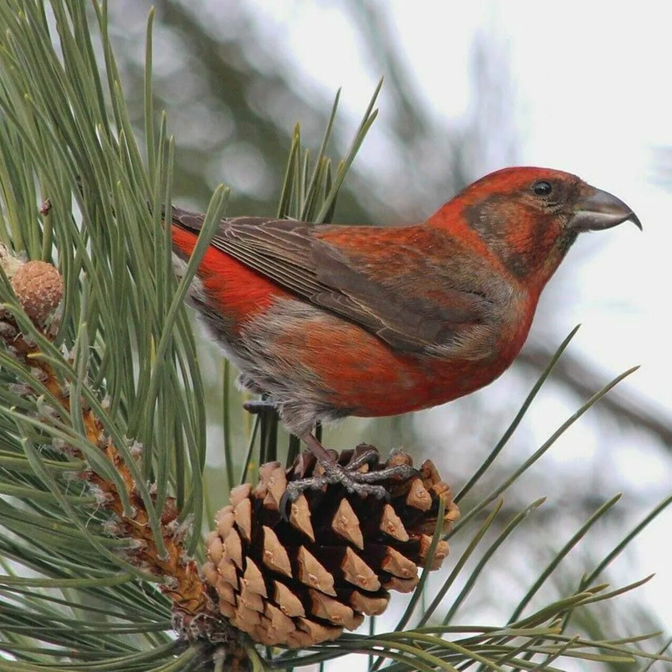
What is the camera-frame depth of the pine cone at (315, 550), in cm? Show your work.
Edge pixels: (206, 548), (449, 548)
Actual span across the line of sight: about 6.2 cm
Apparent span = 449 - 206 = 243 px
Focal length: about 18250 px
Distance from the camera = focal length * actual span / apparent span = 18250 * 6.2 / 243 = 465.6 cm
